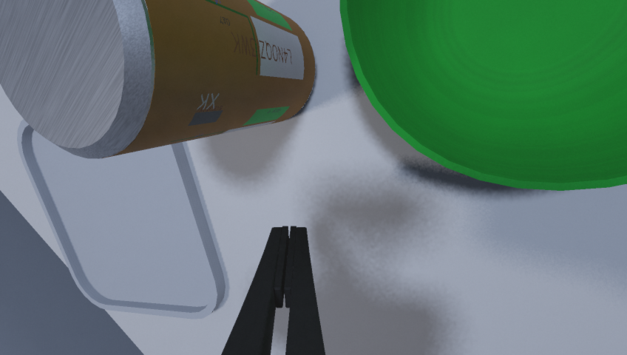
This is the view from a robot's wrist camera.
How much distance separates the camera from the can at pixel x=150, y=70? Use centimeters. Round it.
7 cm from the camera.
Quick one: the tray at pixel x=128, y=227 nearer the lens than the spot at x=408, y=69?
no
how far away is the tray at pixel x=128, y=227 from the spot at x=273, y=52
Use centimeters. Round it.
About 25 cm apart.
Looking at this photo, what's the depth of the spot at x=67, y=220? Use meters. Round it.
0.31 m, roughly.
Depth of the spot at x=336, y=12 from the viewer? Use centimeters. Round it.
That's 16 cm.
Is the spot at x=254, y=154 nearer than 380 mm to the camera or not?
yes
